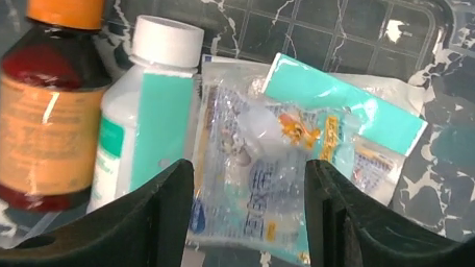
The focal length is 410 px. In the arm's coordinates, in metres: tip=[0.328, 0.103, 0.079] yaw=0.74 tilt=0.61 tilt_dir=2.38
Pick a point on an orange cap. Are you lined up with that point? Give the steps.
Orange cap: at (59, 2)
Where the gripper would land, going straight down: (252, 144)
Gap right in the picture: about -0.078 m
Gap up in the picture: about 0.057 m
Picture right, in the arm's axes = (cos(yaw), sin(yaw)) = (cos(0.74), sin(0.74)) = (0.738, 0.674)
Picture up, in the arm's axes = (-sin(yaw), cos(yaw)) = (-0.674, 0.738)
Move = gap right * picture right + gap up * picture up = -0.078 * (0.738, 0.674) + 0.057 * (-0.674, 0.738) = (-0.096, -0.011) m
Goal = tip + move = (0.328, 0.103) + (-0.096, -0.011) = (0.232, 0.092) m
Length of the move = sqrt((-0.096)^2 + (-0.011)^2) = 0.097 m
Lined up (within 0.02 m)? 0.097 >= 0.02, so no
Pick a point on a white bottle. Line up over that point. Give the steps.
White bottle: at (167, 48)
Where the gripper would land, going straight down: (252, 144)
Gap right in the picture: about -0.036 m
Gap up in the picture: about 0.039 m
Picture right, in the arm's axes = (cos(yaw), sin(yaw)) = (cos(0.74), sin(0.74)) = (0.738, 0.674)
Picture up, in the arm's axes = (-sin(yaw), cos(yaw)) = (-0.674, 0.738)
Move = gap right * picture right + gap up * picture up = -0.036 * (0.738, 0.674) + 0.039 * (-0.674, 0.738) = (-0.053, 0.005) m
Goal = tip + move = (0.328, 0.103) + (-0.053, 0.005) = (0.275, 0.108) m
Length of the move = sqrt((-0.053)^2 + 0.005^2) = 0.053 m
Lined up before the move (within 0.02 m)? 0.053 >= 0.02, so no
